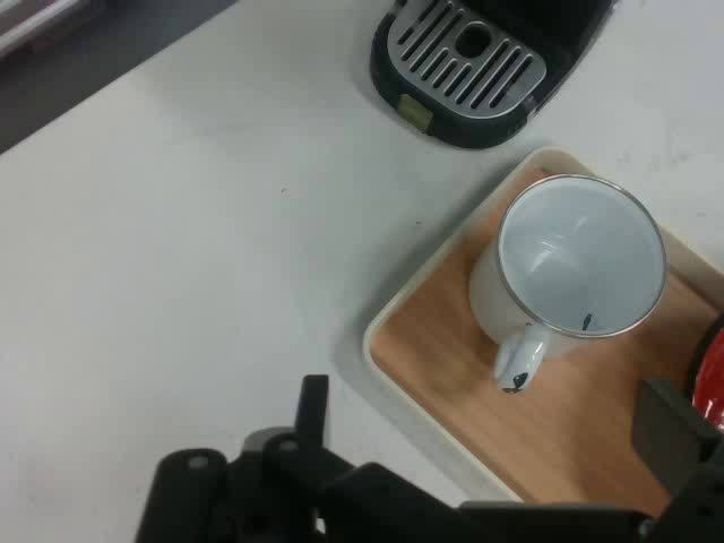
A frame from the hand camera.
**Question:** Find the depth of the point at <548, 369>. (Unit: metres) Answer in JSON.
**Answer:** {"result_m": 0.412}

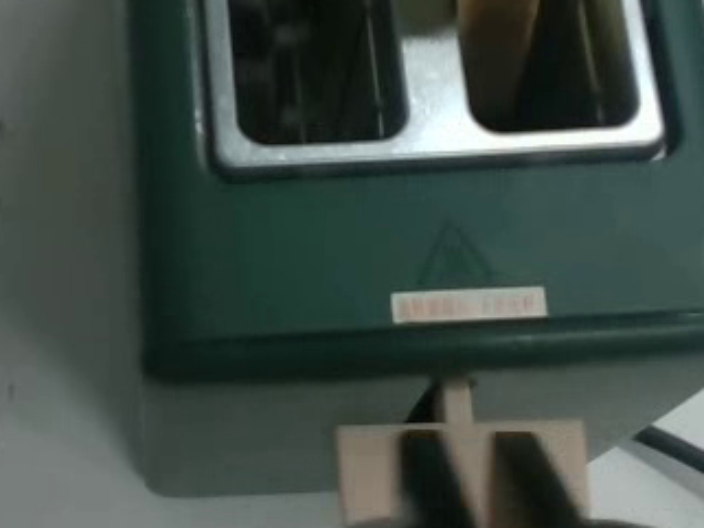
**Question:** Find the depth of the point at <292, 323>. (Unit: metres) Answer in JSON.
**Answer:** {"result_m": 0.263}

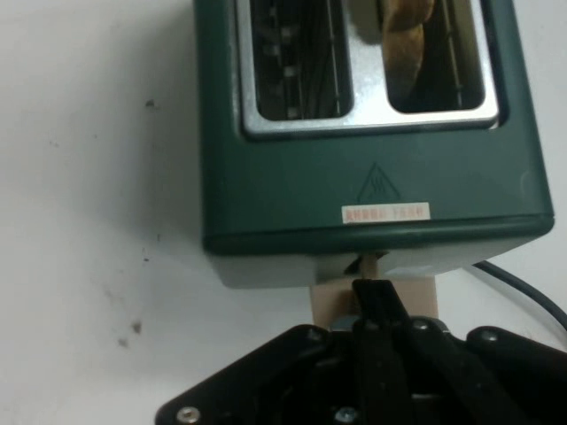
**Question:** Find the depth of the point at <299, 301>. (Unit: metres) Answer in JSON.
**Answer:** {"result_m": 0.346}

